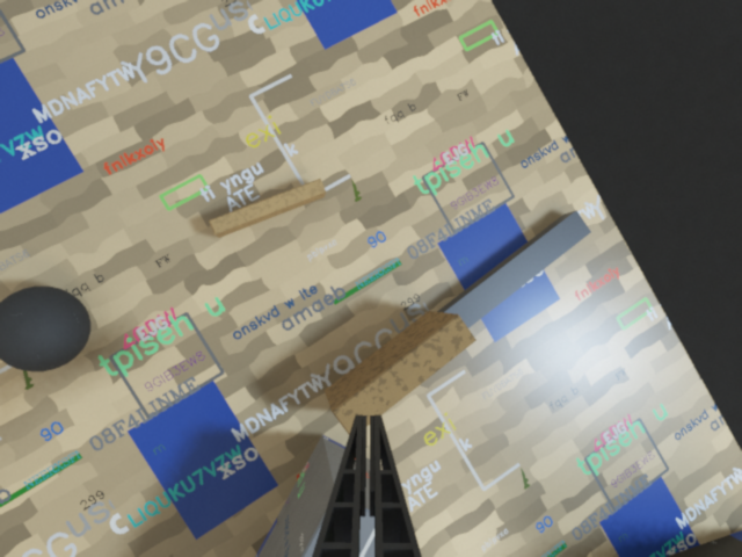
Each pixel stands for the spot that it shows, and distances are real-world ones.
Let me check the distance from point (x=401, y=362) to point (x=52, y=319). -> 17cm
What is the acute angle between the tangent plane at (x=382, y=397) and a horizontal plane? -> 0°
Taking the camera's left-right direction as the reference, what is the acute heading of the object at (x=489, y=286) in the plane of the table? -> 36°
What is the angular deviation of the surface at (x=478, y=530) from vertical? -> 90°
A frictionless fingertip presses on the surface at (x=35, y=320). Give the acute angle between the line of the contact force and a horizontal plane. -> 68°
